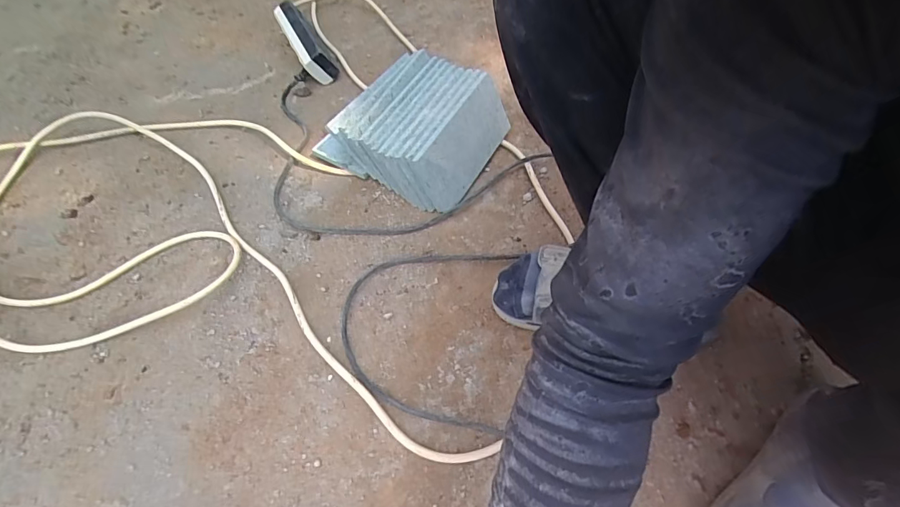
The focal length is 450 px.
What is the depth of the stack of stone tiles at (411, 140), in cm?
67.9
